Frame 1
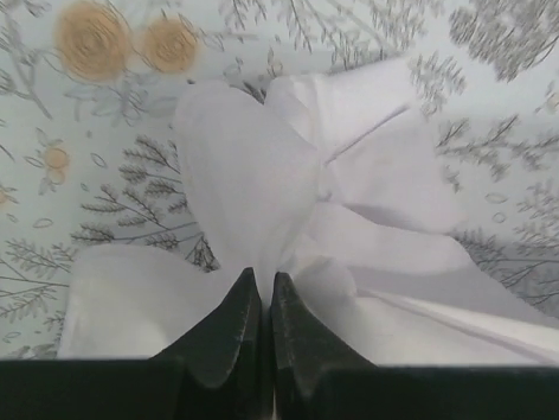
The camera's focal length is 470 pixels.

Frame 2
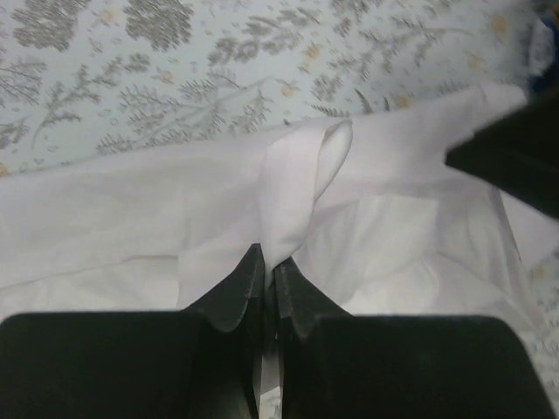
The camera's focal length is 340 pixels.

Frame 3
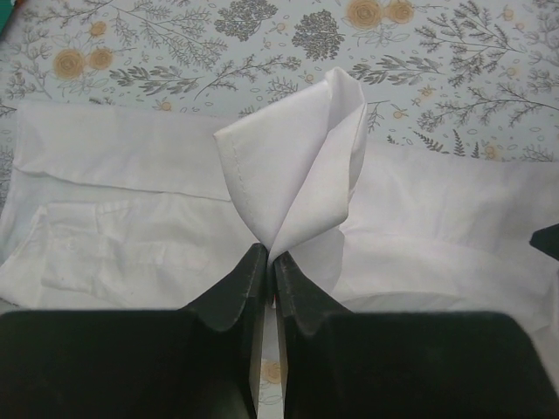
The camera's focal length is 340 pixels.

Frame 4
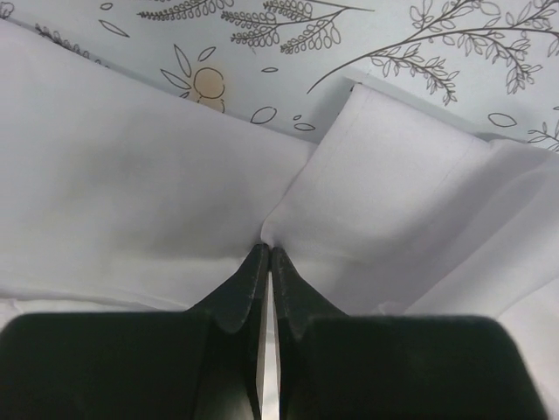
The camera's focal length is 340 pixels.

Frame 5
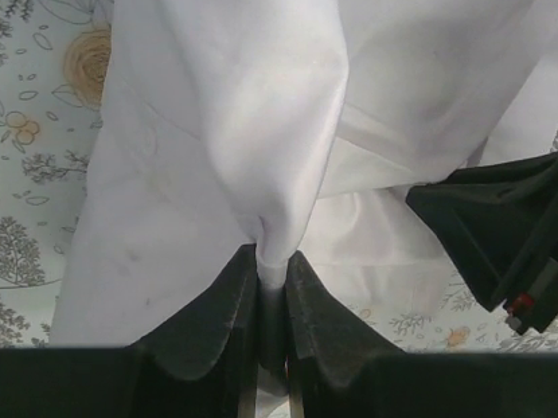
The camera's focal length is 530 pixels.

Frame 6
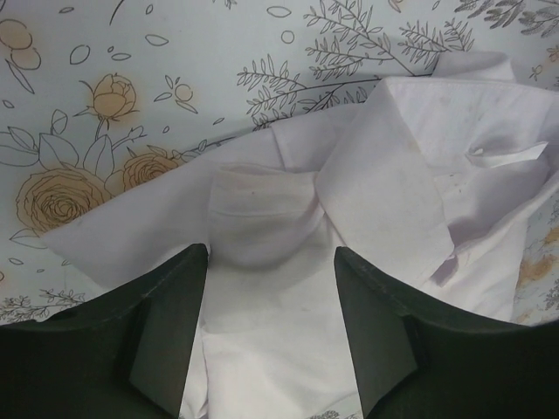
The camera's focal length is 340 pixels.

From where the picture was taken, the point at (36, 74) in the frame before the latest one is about 25.6 centimeters away.
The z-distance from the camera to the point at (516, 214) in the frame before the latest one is 23.6 centimeters.
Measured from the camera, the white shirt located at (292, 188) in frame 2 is 14.3 centimeters away.
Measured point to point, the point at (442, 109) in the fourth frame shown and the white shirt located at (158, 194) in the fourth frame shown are 10.9 centimeters apart.
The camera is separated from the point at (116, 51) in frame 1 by 24.3 centimeters.
